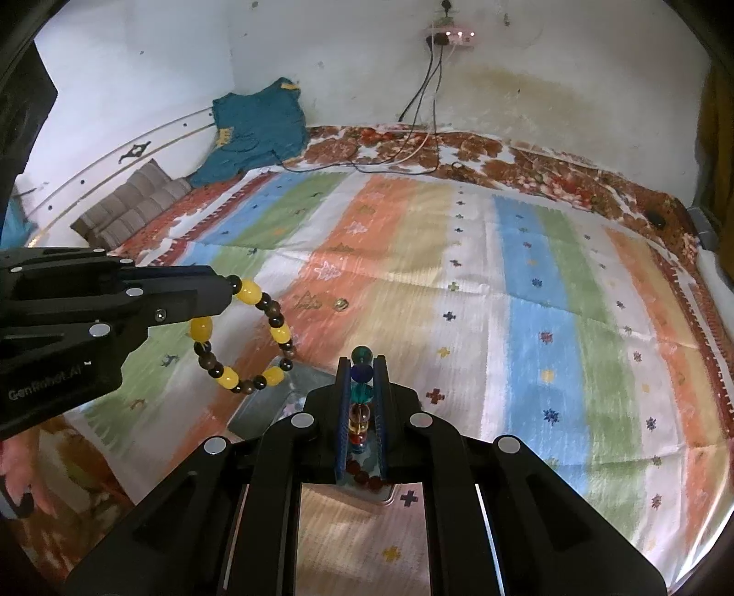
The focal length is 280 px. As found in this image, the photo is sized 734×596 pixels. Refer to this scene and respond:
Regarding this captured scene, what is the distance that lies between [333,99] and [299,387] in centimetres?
112.1

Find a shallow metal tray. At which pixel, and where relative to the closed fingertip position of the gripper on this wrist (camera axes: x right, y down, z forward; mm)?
(261, 408), offset (-96, 62, 100)

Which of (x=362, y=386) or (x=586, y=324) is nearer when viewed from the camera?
(x=362, y=386)

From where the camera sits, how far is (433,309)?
0.369 metres

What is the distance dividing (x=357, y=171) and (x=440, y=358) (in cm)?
59.7

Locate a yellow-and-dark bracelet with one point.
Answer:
[242,339]

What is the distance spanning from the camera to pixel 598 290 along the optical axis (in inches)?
15.07

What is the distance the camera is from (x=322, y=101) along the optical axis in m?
0.948

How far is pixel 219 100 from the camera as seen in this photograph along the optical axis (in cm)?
88.2

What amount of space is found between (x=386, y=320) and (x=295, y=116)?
1023mm

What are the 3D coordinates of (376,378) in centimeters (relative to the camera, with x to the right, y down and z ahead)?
(0.4, 3.0, 10.5)

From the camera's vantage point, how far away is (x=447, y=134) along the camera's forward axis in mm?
849

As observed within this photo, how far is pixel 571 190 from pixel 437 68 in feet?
2.023

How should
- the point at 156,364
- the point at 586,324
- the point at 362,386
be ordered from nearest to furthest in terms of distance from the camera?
1. the point at 362,386
2. the point at 156,364
3. the point at 586,324

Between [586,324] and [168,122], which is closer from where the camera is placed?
[586,324]

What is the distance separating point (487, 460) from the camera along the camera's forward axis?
2.53 inches

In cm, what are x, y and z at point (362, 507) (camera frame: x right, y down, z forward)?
(-0.4, 17.9, 19.5)

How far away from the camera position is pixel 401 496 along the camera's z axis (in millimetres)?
203

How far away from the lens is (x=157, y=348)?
0.318 m
